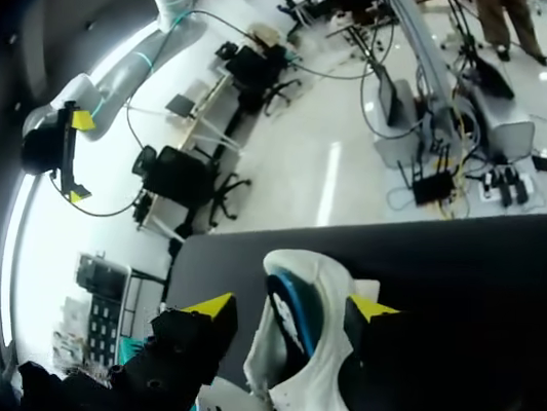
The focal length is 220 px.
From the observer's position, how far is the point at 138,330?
211.2 cm

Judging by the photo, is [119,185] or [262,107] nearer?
[119,185]

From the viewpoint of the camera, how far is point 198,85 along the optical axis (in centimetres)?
303.2

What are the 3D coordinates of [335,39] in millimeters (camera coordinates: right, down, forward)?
(864, -2573, 2517)

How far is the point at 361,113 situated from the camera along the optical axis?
1.468 meters

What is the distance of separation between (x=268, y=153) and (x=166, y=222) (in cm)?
155.3

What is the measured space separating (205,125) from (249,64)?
1.076m

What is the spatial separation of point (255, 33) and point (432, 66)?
9.723ft

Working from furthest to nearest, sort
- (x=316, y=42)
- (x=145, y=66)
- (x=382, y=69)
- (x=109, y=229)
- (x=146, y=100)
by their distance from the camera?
(x=316, y=42) → (x=146, y=100) → (x=109, y=229) → (x=382, y=69) → (x=145, y=66)

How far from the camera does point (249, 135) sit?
2.842 m

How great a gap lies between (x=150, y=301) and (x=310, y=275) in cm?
298.1

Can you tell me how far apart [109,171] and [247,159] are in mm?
1830

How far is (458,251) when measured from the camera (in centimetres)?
15.4

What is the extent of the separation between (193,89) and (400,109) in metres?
3.217

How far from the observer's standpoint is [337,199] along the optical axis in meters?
1.286

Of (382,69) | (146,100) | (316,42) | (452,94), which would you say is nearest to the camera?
(452,94)

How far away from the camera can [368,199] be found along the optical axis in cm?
111.2

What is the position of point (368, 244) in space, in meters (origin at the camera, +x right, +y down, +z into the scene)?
(0.114, 0.046, 0.239)

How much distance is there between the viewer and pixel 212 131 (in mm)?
3007

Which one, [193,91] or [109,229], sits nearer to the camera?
[109,229]

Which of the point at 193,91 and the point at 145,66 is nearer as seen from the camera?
the point at 145,66

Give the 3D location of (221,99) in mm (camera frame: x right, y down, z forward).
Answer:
(-942, -1849, 3392)

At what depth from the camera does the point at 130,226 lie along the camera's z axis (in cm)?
230.4
